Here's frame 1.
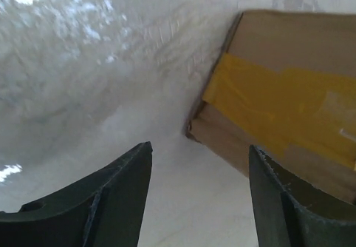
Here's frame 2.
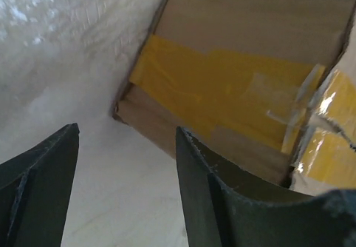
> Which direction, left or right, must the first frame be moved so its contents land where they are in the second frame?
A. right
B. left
B
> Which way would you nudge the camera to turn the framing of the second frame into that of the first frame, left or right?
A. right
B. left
B
